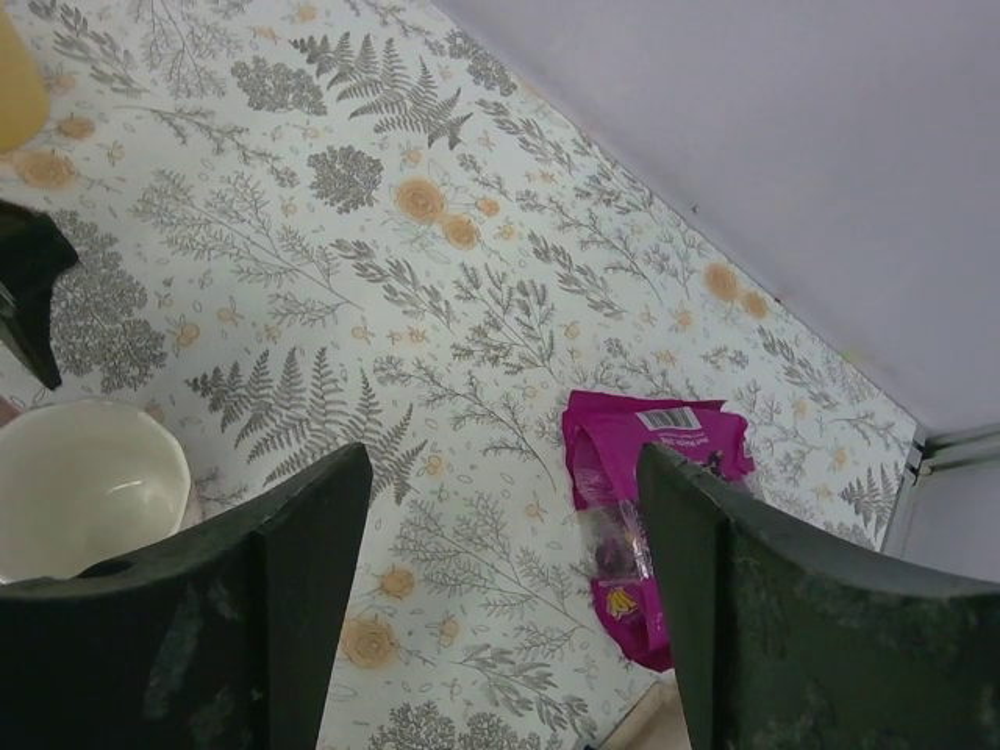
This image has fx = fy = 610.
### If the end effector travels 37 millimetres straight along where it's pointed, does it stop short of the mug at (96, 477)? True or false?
True.

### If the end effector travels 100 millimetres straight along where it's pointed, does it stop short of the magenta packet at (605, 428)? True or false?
True.

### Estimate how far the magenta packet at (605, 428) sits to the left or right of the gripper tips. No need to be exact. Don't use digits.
Seventy-one millimetres to the right.

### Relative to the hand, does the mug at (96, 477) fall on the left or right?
Left.

